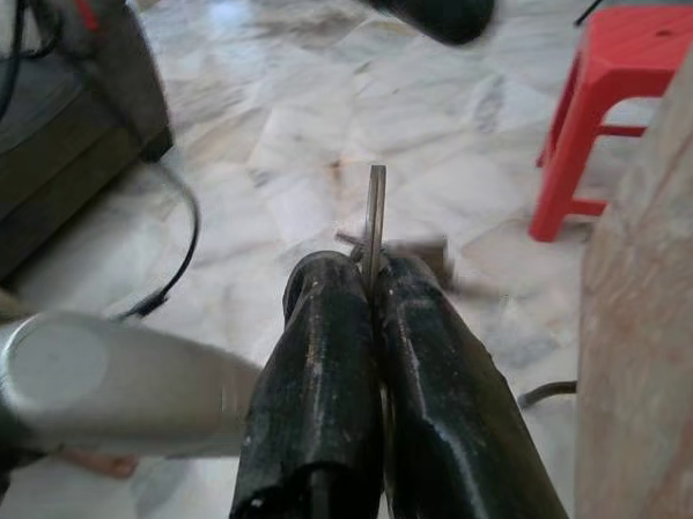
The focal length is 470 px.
The camera is separated from the spot at (676, 108) by fifty centimetres.
The direct distance between the spot at (661, 279) and the spot at (688, 356) works out to eleven centimetres.
Of the two, the spot at (661, 279) and the spot at (154, 427), the one nearest the camera is the spot at (154, 427).
Out of the spot at (442, 310) and the spot at (688, 356), closest to the camera is the spot at (442, 310).
The spot at (547, 372) lies at roughly ninety-two centimetres from the camera.
